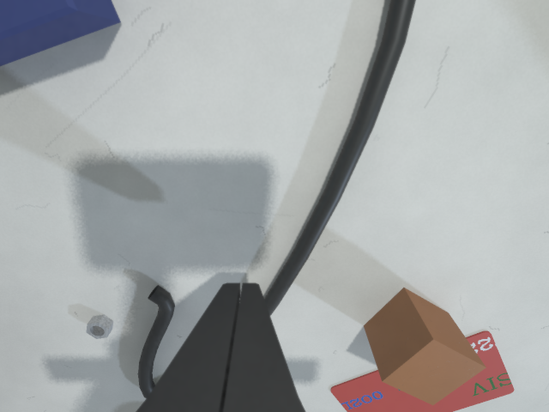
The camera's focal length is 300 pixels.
What's nearer the camera in this picture, the card at (395, 400) or the nut at (98, 330)?
=> nut
What's the camera depth reading for the block at (420, 348)? (in centimetres) Leave out the unit.
=> 11
Compute the depth of point (99, 381) in camera coordinates. (in centimetres) Leave out the unit.
=> 16
Camera-wise, point (106, 19) or point (318, 247), which is closer?
=> point (106, 19)
